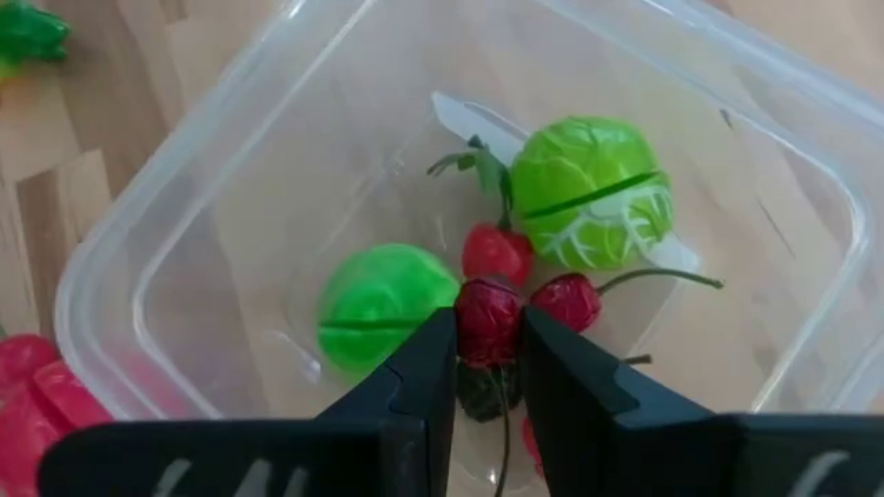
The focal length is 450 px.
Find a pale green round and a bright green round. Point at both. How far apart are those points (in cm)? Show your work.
Pale green round: pixel (591, 192), depth: about 13.1 cm
Bright green round: pixel (384, 298), depth: about 13.9 cm
Gap across the image: about 7.0 cm
Depth gap = 13.9 - 13.1 = 0.8 cm
Distance = sqrt(gap across the image^2 + depth gap^2) = sqrt(7.0^2 + 0.8^2) = 7.0 cm
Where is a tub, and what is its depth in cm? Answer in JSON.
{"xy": [165, 236], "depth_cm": 19.3}
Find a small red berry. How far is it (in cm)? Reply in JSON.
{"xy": [486, 320], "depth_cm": 9.8}
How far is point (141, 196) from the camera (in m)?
0.196
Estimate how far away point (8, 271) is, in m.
0.197
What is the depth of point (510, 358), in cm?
10.1
